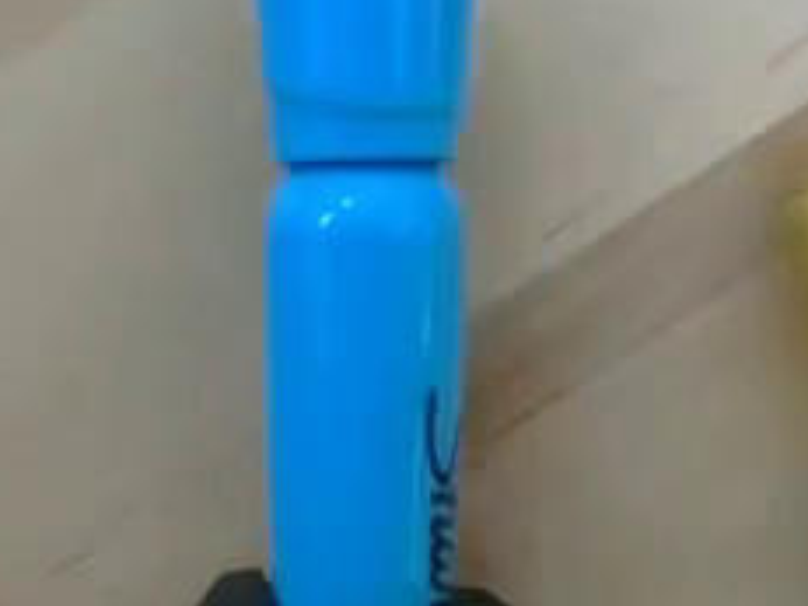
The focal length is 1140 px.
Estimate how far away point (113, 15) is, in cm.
10.3
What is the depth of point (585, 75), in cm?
10.6
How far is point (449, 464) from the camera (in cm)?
8.8
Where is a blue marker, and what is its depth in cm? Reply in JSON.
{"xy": [362, 253], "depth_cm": 8.1}
